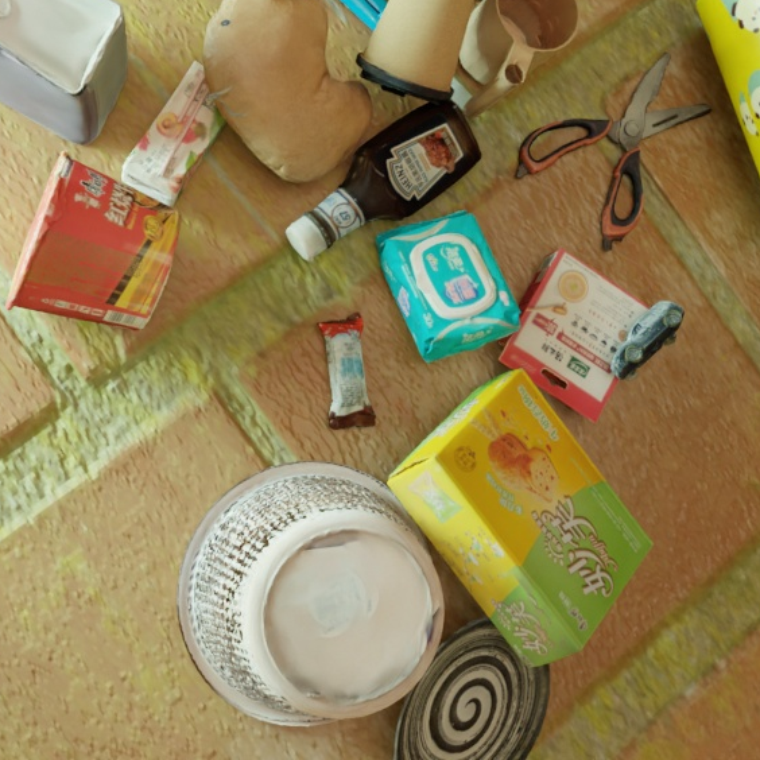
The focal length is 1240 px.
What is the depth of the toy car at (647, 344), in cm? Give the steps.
Opposite edges: (611, 371), (682, 307)
Physical size ≈ 8.8 cm
Size in pixels = √((682 - 611)² + (371 - 307)²) = 96 px
Depth = focal length × physical size / size in pixels = 1240 × 8.8 / 96 = 113.7 cm
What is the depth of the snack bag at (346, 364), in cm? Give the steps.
Opposite edges: (341, 319), (353, 428)
Physical size ≈ 9.9 cm
Size in pixels = √((353 - 341)² + (428 - 319)²) = 110 px
Depth = focal length × physical size / size in pixels = 1240 × 9.9 / 110 = 111.6 cm
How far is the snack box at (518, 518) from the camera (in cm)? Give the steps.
Opposite edges: (444, 418), (600, 624)
Physical size ≈ 22.6 cm
Size in pixels = √((600 - 444)² + (624 - 418)²) = 258 px
Depth = focal length × physical size / size in pixels = 1240 × 22.6 / 258 = 108.6 cm
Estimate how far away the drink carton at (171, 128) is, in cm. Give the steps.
Opposite edges: (201, 63), (125, 184)
Physical size ≈ 12.6 cm
Size in pixels = √((201 - 125)² + (184 - 63)²) = 143 px
Depth = focal length × physical size / size in pixels = 1240 × 12.6 / 143 = 109.3 cm
